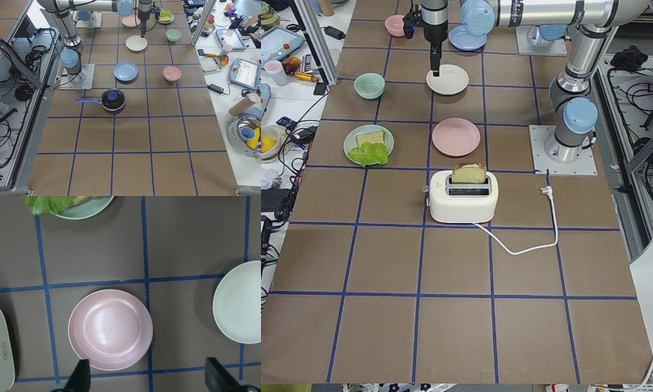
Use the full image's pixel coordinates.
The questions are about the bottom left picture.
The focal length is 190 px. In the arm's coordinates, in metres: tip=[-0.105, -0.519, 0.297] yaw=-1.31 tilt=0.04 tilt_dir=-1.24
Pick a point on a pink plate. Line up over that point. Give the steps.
Pink plate: at (110, 329)
Where the gripper would land: (133, 304)
Offset right in the picture ≈ -0.058 m
Offset up in the picture ≈ -0.062 m
Picture right, in the arm's axes = (cos(yaw), sin(yaw)) = (cos(-1.31), sin(-1.31)) = (0.258, -0.966)
Picture up, in the arm's axes = (-sin(yaw), cos(yaw)) = (0.966, 0.258)
Move = offset right * picture right + offset up * picture up = -0.058 * (0.258, -0.966) + (-0.062) * (0.966, 0.258) = (-0.075, 0.040) m
Target = tip + move = (-0.105, -0.519) + (-0.075, 0.040) = (-0.180, -0.479) m
Distance to move = sqrt((-0.075)^2 + 0.040^2) = 0.085 m
Lined up before the move (within 0.02 m)? 0.085 >= 0.02, so no
